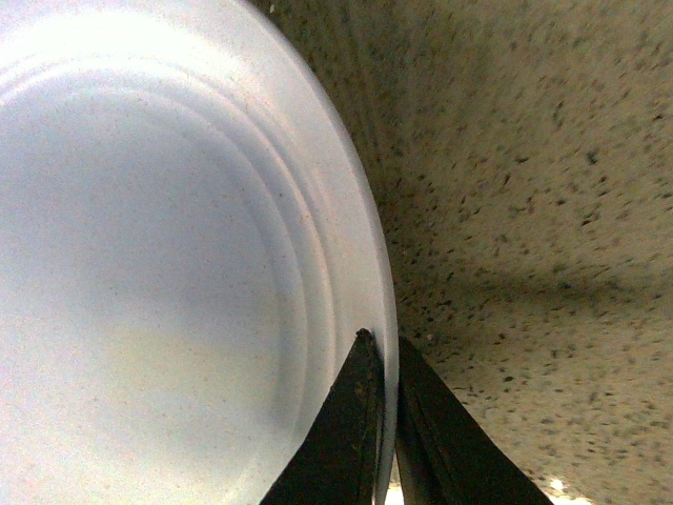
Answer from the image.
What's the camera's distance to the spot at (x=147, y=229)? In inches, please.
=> I'd say 5.0 inches.
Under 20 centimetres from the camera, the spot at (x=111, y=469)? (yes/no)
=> yes
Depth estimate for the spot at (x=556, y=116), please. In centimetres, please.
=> 12.6 centimetres.
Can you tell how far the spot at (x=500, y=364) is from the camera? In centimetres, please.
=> Depth: 12.7 centimetres.
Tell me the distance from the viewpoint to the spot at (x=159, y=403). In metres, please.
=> That's 0.127 metres.
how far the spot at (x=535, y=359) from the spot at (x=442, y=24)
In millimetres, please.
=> 108 millimetres
